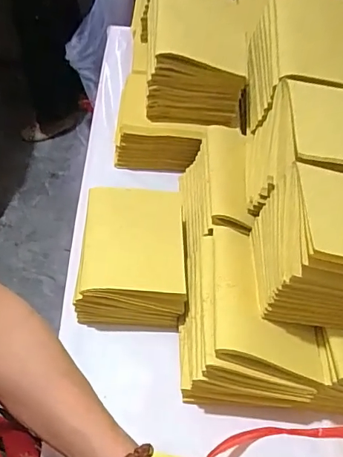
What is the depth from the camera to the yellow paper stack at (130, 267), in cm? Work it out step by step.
Edges: (130, 188), (130, 327)
True span across the view: about 16.6 cm
Span in the image = 327 - 188 = 139 px
Focal length: about 450 px
Distance = focal length * true span / span in the image = 450 * 16.6 / 139 = 53.7 cm
